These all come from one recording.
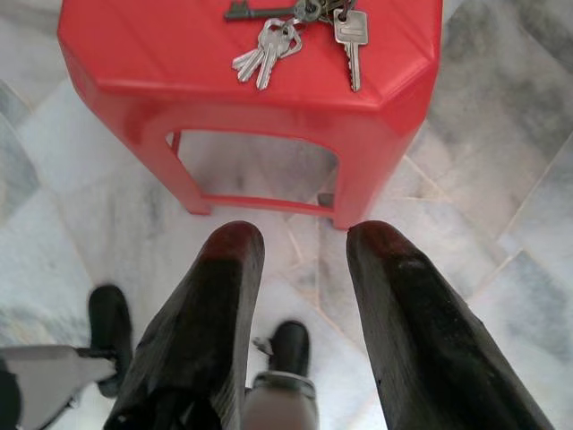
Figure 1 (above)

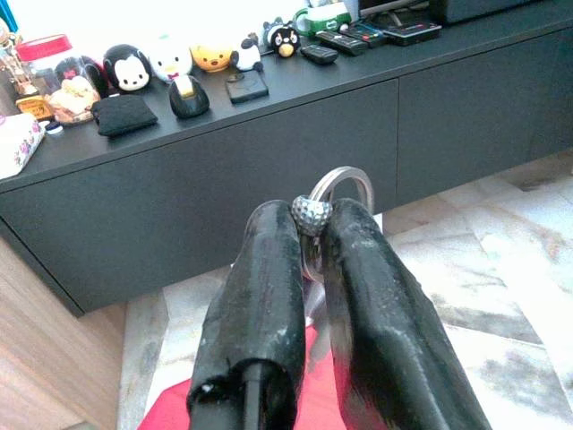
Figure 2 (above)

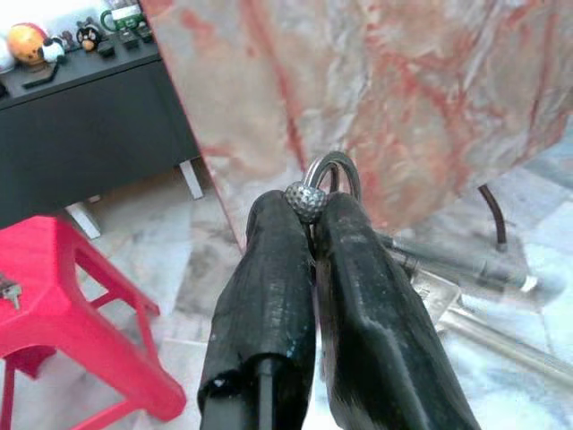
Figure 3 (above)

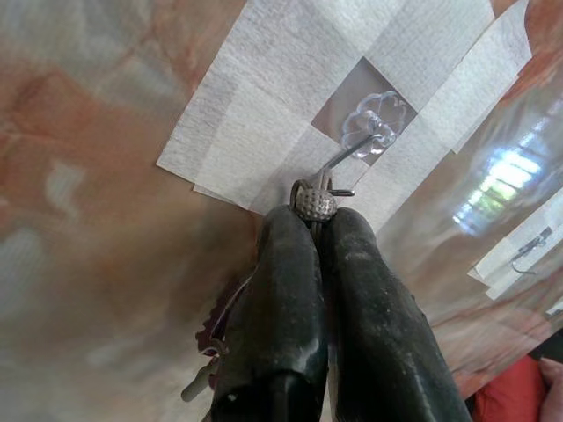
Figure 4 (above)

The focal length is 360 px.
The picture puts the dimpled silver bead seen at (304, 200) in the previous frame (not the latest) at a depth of 90 millimetres.
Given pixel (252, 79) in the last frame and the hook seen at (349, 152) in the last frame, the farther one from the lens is the hook seen at (349, 152) in the last frame.
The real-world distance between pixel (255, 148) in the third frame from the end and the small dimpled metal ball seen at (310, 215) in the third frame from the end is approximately 615 millimetres.
